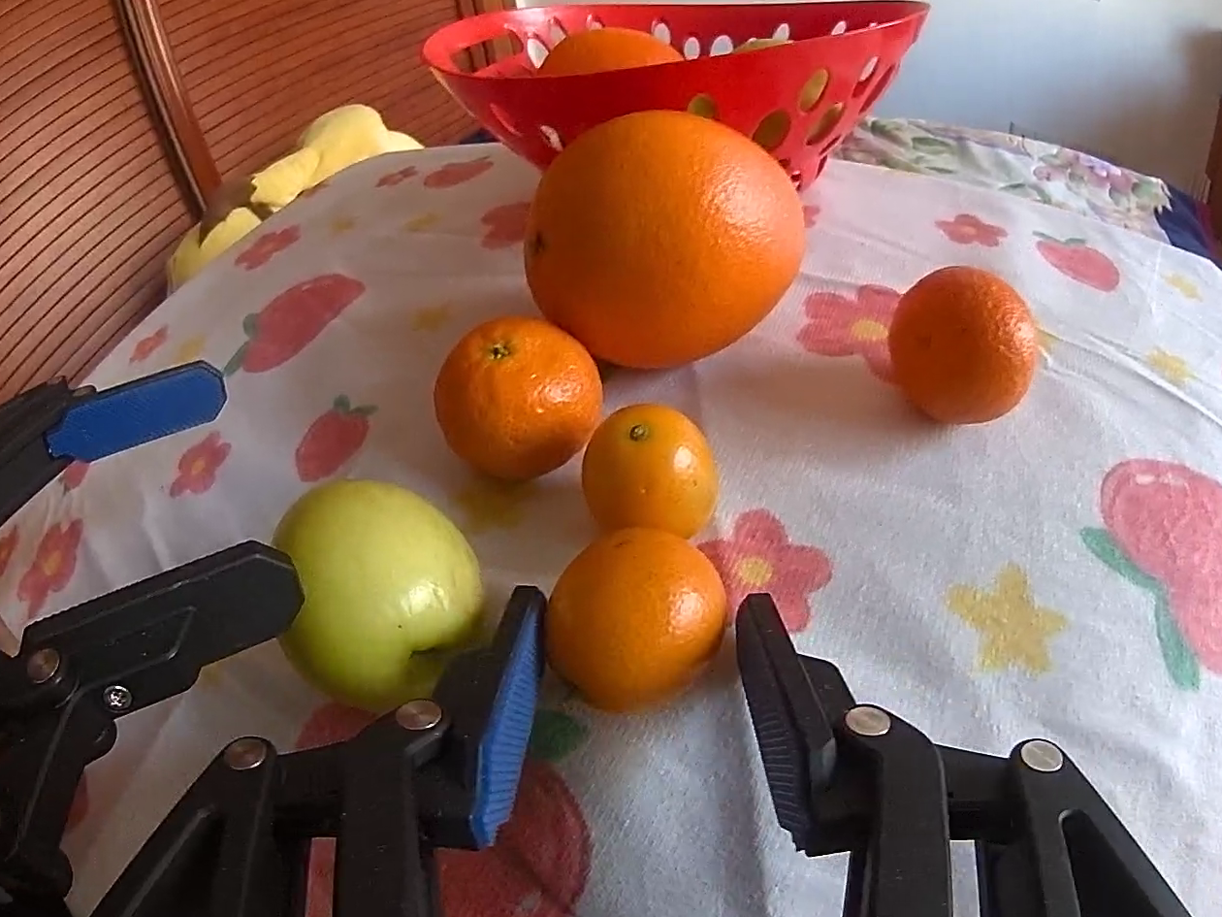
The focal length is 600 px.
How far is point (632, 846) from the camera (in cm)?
10.1
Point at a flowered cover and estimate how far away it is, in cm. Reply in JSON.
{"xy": [1084, 184], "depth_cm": 83.7}
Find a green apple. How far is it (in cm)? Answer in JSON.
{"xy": [390, 574], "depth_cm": 10.5}
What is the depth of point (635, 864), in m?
0.10
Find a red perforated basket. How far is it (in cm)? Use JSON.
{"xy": [793, 97], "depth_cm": 17.9}
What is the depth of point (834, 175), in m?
0.29
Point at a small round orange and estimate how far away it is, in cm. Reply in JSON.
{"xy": [637, 609], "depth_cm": 10.5}
